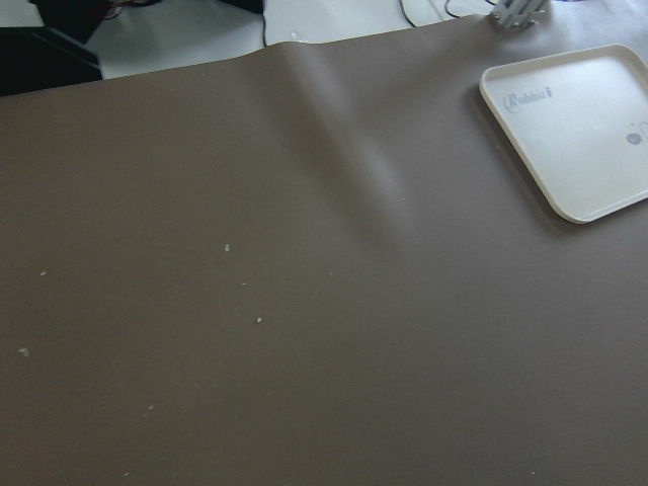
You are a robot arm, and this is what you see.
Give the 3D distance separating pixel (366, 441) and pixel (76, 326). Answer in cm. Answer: Approximately 25.0 cm.
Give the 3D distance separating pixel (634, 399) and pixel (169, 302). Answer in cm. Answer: Approximately 45.8 cm.
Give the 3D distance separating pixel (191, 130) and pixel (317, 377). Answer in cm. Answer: Approximately 26.2 cm.
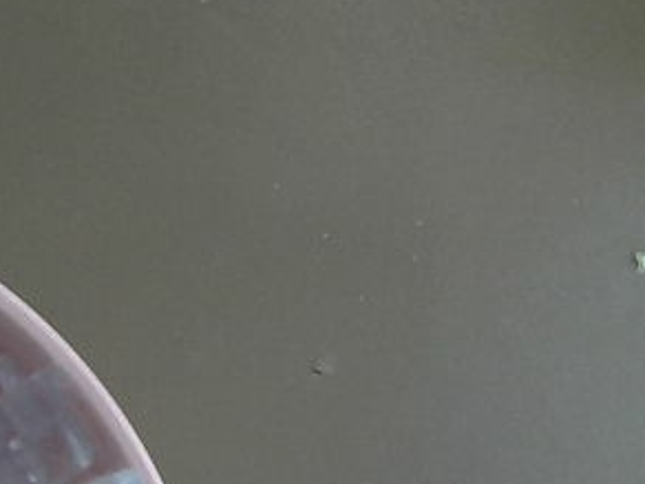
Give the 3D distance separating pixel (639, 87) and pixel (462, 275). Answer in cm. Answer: Approximately 8.2 cm.
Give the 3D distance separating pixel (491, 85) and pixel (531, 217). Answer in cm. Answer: Approximately 4.1 cm.
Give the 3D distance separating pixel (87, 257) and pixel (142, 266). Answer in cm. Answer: Approximately 1.5 cm.
